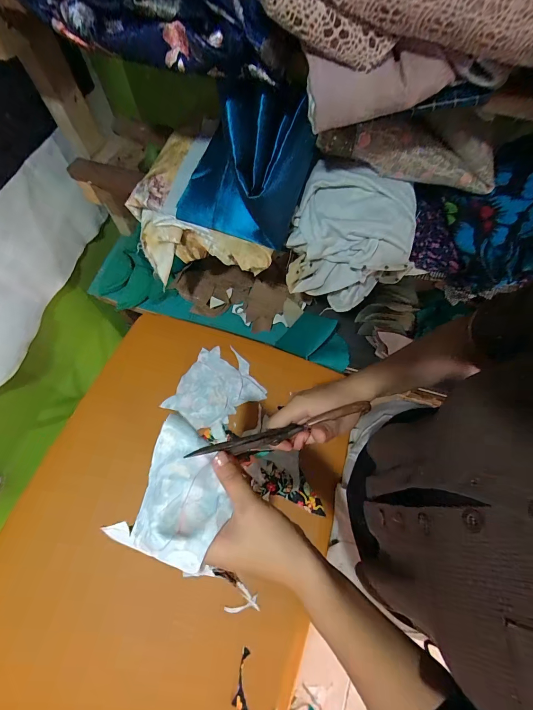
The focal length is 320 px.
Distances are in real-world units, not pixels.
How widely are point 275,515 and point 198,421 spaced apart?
34.2 centimetres

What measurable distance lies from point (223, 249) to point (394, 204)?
10.45 inches

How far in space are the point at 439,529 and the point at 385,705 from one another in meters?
0.14

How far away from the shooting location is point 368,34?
0.911 ft

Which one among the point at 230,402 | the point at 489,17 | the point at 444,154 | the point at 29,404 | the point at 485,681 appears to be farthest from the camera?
the point at 29,404

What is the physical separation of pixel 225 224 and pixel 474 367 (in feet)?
1.30

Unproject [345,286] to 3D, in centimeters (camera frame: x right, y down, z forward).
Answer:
(12.9, -11.2, 51.6)

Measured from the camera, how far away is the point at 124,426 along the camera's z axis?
49.0cm

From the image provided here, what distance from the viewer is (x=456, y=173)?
0.43 metres

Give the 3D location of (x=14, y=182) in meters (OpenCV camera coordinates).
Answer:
(-0.481, -0.331, 0.605)

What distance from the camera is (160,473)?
0.26 m

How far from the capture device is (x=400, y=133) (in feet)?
1.35

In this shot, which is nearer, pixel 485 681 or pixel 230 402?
pixel 485 681

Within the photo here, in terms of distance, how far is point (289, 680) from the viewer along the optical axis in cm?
43.6

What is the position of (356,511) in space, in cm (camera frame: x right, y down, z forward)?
(11.5, 20.0, 40.4)

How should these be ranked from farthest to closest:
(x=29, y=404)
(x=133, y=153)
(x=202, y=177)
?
(x=29, y=404)
(x=133, y=153)
(x=202, y=177)

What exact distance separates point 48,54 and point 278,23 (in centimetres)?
45.4

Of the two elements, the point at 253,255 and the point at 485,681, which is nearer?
the point at 485,681

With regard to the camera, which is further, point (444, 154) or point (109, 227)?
point (109, 227)

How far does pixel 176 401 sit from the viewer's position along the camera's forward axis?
581 millimetres

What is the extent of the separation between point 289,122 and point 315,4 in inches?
4.99

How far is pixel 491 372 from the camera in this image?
14.39 inches

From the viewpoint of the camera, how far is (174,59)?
0.33 metres
